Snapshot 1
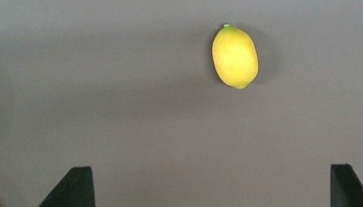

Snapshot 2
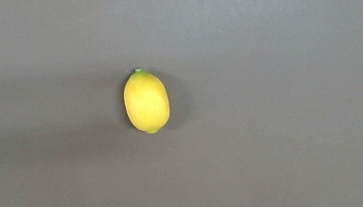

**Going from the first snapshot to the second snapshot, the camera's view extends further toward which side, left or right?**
Right

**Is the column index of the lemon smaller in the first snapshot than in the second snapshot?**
No

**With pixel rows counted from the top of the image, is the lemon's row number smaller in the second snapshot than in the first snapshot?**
No

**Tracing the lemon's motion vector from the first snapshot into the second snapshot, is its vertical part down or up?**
Down

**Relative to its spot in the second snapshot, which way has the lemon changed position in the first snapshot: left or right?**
Right

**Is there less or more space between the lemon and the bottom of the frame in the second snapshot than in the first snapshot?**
Less

